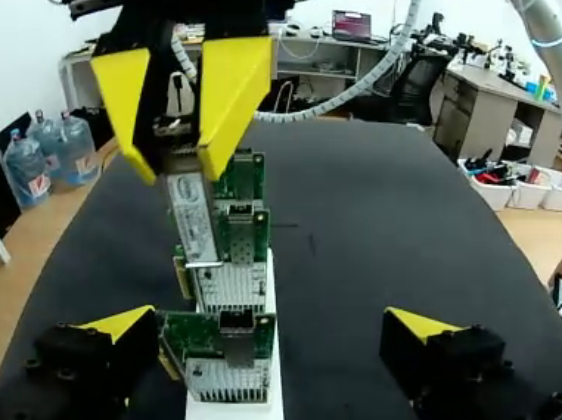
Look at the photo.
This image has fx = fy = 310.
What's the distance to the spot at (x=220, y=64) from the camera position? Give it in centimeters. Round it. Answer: 10
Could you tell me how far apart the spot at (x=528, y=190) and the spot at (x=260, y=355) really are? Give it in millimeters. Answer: 2285
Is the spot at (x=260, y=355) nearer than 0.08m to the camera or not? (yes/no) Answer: No
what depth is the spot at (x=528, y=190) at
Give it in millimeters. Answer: 1640
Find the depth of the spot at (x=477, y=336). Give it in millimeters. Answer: 70
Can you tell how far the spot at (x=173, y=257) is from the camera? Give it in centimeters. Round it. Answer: 36
